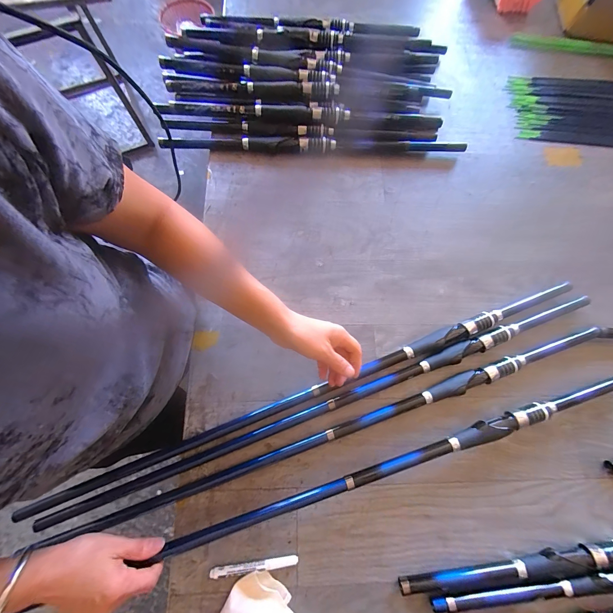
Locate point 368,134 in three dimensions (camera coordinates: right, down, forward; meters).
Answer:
(0.128, -0.355, 0.578)

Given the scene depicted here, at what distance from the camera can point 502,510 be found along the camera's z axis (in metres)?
0.435

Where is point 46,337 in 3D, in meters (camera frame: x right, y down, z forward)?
(-0.171, 0.020, 0.183)

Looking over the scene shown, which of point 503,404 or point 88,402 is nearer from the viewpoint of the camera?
point 88,402

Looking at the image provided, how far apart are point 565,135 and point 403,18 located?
0.459 meters

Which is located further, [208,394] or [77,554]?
[208,394]

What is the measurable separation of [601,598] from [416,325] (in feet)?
1.498

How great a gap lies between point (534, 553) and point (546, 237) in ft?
1.779

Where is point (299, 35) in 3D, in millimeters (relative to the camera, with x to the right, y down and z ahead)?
(-14, -588, 607)

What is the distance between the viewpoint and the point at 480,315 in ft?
1.603

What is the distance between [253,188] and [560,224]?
0.623 metres

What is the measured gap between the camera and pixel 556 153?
621 millimetres

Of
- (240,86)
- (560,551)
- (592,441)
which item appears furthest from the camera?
(240,86)

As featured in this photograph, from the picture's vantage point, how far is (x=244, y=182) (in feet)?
1.833

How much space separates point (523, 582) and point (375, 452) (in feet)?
0.850

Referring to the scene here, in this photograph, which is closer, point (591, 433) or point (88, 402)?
point (88, 402)

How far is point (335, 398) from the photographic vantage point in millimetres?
448

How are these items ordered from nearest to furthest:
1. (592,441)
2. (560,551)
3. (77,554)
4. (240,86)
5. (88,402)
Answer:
(88,402) < (77,554) < (560,551) < (592,441) < (240,86)

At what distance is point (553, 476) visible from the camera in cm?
45.0

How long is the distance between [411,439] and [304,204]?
0.464 meters

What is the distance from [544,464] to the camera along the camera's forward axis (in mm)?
455

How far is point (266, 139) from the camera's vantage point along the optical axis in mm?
569

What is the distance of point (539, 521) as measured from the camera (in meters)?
0.432
